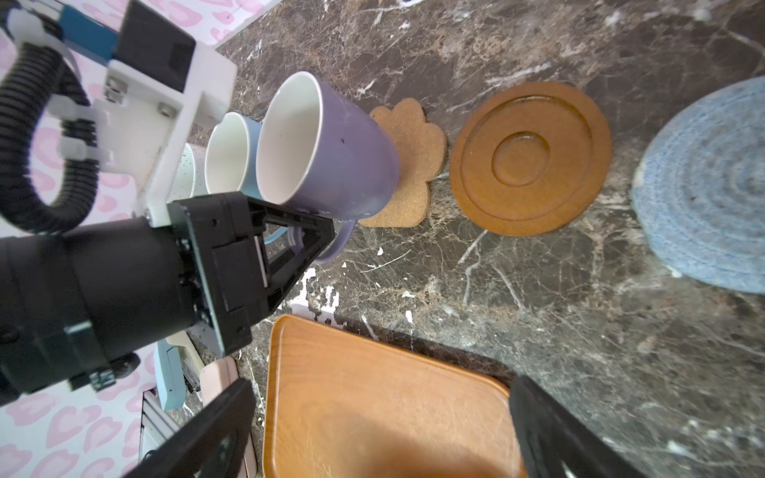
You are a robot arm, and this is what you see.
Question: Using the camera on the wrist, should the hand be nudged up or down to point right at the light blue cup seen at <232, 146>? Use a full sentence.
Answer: To point straight at the light blue cup seen at <232, 146>, the robot's hand shifts in its camera picture up.

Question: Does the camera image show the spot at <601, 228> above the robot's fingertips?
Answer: Yes.

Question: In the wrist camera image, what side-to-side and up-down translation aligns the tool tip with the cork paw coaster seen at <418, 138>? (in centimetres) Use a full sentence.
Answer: To center the cork paw coaster on the tool axis, the gripper moves 4.0 cm right and 5.3 cm up.

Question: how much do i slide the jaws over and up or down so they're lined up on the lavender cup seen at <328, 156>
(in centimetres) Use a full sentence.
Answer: To aim the arm at the lavender cup seen at <328, 156>, jog it 3.0 cm left and 5.6 cm up.

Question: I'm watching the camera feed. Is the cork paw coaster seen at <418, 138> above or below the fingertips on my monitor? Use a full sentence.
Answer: In the picture, the cork paw coaster seen at <418, 138> is above the fingertips.

